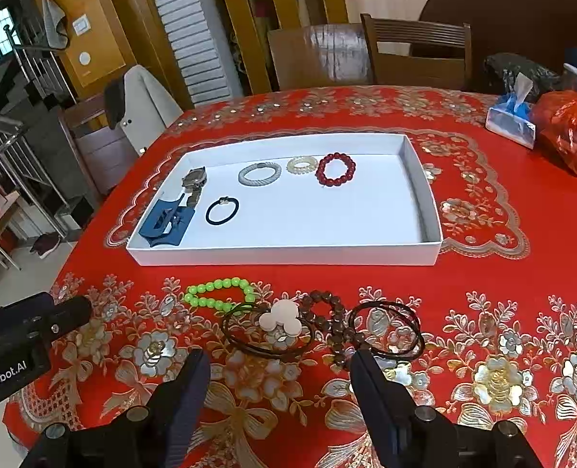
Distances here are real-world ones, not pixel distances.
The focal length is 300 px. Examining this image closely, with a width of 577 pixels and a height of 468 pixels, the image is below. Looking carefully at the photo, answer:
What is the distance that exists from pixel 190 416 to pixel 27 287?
2503 millimetres

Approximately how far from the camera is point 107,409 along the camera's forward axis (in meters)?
0.21

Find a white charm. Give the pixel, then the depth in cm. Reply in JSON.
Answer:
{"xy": [279, 317], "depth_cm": 24.5}

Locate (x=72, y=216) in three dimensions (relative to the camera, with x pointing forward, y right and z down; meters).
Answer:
(1.824, -1.629, -0.204)

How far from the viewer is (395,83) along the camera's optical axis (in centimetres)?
88.8

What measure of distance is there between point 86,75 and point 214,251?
1.30m

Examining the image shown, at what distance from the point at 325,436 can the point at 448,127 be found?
1.696 ft

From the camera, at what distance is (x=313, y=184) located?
375mm

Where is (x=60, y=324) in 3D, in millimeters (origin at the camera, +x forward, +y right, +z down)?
(127, -131, 46)

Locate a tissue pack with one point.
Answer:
(510, 120)

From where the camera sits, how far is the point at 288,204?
0.35 m

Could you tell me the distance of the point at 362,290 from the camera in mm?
258

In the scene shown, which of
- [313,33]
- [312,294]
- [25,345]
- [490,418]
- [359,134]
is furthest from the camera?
[313,33]

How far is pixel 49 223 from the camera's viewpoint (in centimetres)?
187.3

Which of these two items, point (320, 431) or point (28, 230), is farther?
point (28, 230)

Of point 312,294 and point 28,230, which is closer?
point 312,294

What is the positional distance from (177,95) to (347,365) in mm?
1289

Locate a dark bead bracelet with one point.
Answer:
(328, 318)

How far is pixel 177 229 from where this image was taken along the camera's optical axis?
34.6 centimetres

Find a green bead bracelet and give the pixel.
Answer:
[220, 295]

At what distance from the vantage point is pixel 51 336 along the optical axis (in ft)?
0.38
